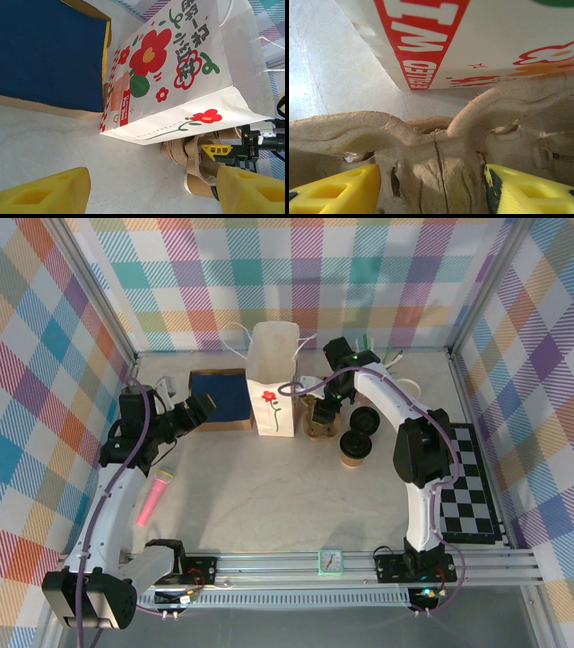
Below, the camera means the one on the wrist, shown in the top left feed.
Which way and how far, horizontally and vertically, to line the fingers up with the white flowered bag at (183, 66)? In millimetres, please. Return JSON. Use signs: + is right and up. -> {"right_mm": 39, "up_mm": 13}
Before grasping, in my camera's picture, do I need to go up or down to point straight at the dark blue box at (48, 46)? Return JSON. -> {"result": "up"}
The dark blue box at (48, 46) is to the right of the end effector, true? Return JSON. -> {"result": false}
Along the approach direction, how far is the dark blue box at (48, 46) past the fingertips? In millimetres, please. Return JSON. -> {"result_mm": 244}
